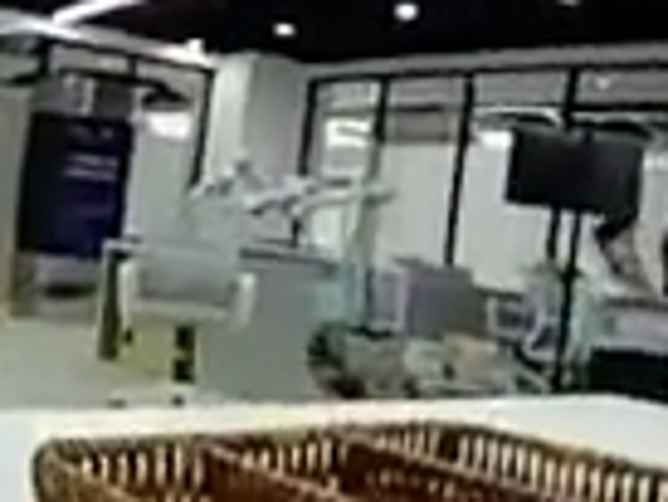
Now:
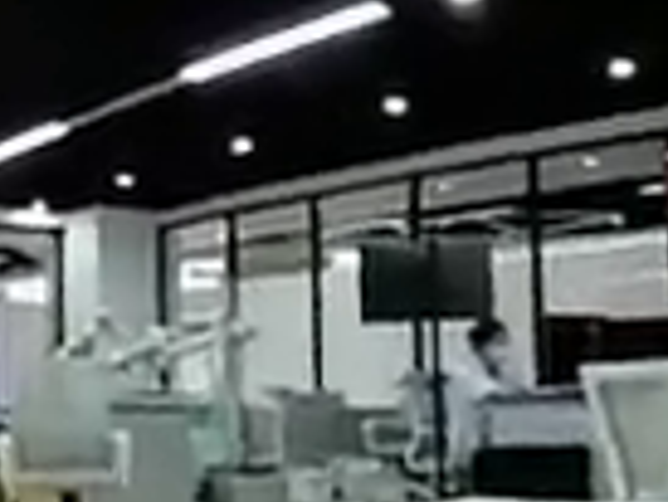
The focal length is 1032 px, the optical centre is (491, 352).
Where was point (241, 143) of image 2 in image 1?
[405, 9]
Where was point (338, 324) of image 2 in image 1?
[477, 202]
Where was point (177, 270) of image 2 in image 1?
[324, 125]
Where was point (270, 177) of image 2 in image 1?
[430, 48]
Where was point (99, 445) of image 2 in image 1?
[223, 286]
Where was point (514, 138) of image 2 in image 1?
out of view
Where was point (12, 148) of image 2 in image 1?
out of view
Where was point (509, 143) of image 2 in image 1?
out of view
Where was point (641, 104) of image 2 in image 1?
out of view
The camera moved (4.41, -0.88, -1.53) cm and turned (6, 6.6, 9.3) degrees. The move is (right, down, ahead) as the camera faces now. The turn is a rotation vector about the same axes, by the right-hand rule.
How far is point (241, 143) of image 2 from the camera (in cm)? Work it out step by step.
Same point in image 1: (405, 9)
Lens distortion: too large to triangulate
Depth by eye ≈ 551.1 cm
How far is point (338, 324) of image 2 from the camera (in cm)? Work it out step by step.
Same point in image 1: (477, 202)
Lens distortion: small
With the camera's turn undone = (477, 202) rotated by (-6, -6.6, -9.3) degrees = (343, 324)
Shift in x = 343 − 338 = 5 px, too small to triangulate
Depth by eye ≈ 556.4 cm
